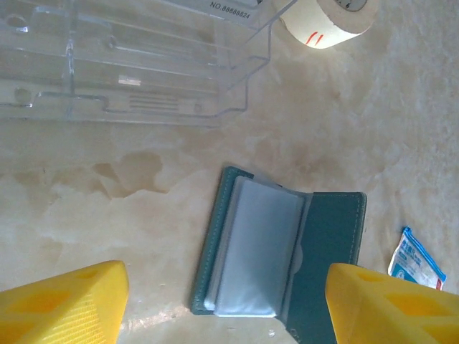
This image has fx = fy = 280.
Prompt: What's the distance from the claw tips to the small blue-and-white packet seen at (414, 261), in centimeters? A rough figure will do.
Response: Roughly 40 cm.

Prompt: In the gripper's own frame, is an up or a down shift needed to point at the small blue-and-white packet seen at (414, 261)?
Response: Down.

